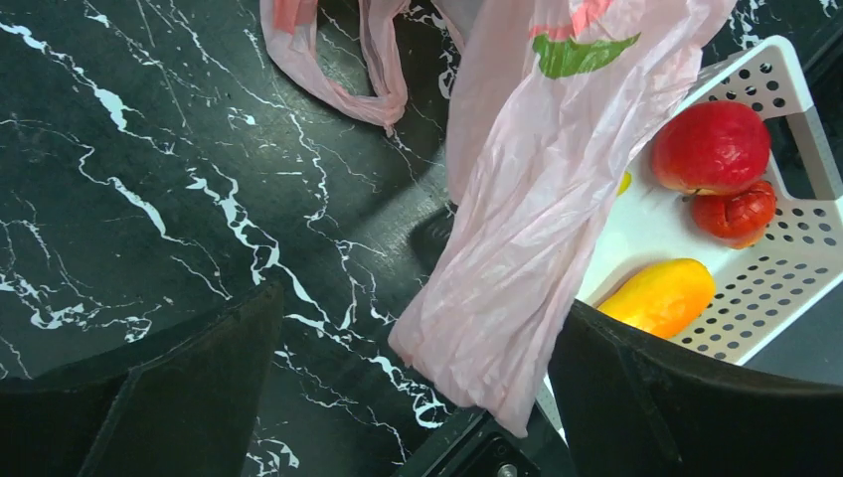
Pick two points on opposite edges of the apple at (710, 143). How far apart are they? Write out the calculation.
Real size ≈ 7.2 cm
Edges: (710, 101), (710, 194)
Size in pixels = 194 − 101 = 93 px
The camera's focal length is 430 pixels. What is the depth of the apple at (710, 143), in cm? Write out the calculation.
Depth = focal length × real size ÷ size in pixels = 430 × 7.2 ÷ 93 = 33.3 cm
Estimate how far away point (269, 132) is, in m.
0.304
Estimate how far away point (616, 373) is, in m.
0.092
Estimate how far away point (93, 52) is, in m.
0.270
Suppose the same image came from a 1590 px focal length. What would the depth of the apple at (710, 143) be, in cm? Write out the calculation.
Depth = focal length × real size ÷ size in pixels = 1590 × 7.2 ÷ 93 = 123.1 cm
